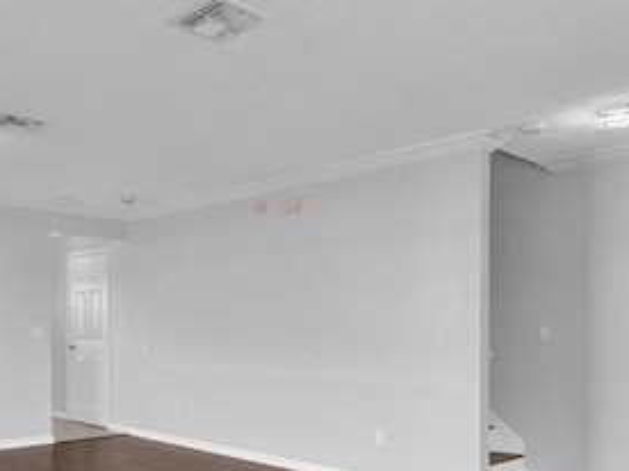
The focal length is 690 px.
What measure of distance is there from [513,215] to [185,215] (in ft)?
10.5

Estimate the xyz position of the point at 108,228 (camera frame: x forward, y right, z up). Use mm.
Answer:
(7822, -2405, 78)

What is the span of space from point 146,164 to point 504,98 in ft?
8.92

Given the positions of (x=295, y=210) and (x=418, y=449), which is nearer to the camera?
(x=418, y=449)

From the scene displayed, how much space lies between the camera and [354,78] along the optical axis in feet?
12.5

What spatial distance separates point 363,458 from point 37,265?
3.91 metres

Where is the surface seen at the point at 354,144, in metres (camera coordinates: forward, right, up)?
(5.17, 0.25, 0.63)

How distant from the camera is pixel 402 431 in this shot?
5301 millimetres

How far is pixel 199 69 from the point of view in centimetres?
356

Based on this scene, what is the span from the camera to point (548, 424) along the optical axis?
19.4ft

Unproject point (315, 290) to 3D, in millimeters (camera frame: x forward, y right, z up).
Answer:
(6034, -12, -487)

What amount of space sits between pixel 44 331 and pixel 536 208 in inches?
193

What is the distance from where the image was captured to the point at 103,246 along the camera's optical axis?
8349mm

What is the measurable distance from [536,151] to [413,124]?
1.35 m

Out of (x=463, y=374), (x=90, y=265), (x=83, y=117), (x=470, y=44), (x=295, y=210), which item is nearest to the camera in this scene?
(x=470, y=44)

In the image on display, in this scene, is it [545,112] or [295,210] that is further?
[295,210]

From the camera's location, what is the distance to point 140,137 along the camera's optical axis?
15.6 feet

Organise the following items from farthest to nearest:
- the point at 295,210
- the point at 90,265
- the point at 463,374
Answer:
the point at 90,265
the point at 295,210
the point at 463,374

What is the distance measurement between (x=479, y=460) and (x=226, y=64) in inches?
127

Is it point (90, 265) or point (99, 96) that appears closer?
point (99, 96)

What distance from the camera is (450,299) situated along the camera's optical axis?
521 cm

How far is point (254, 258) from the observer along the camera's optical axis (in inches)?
259

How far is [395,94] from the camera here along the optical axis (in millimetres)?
4101
